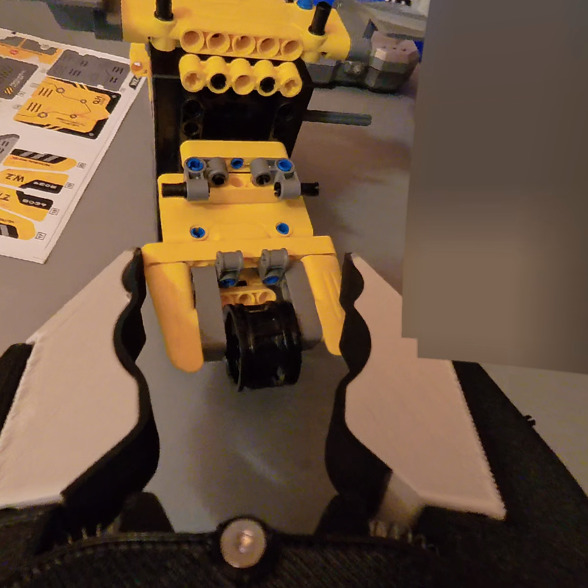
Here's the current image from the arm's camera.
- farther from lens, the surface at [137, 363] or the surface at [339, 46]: the surface at [137, 363]
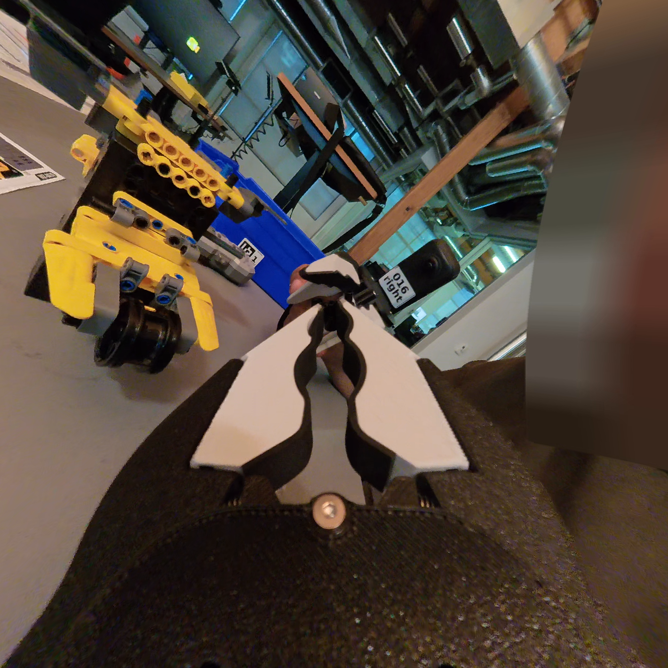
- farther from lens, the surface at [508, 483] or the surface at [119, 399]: the surface at [119, 399]
